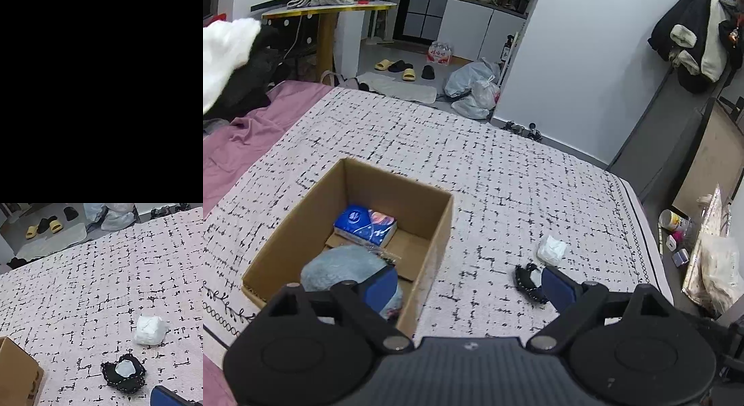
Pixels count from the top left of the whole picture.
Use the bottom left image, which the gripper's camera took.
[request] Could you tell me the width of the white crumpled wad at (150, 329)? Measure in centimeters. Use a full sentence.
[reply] The white crumpled wad at (150, 329) is approximately 4.5 centimeters in width.
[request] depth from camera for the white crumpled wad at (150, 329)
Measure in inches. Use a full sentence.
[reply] The white crumpled wad at (150, 329) lies at roughly 13.6 inches from the camera.
